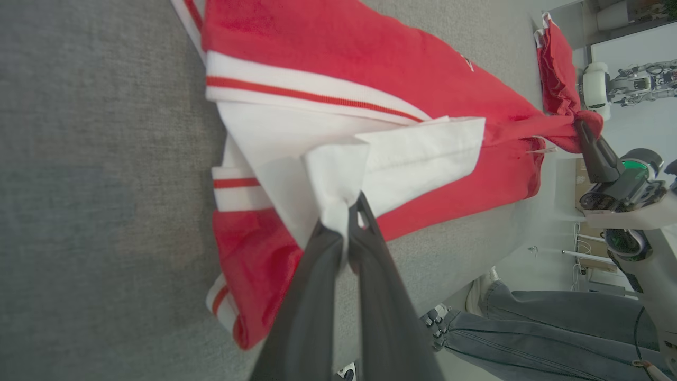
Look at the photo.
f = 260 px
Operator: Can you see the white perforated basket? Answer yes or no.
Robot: no
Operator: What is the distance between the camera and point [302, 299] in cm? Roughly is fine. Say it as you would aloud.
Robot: six centimetres
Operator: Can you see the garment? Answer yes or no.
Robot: yes
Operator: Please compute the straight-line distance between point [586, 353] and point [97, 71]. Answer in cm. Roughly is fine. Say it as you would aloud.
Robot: eighty-one centimetres
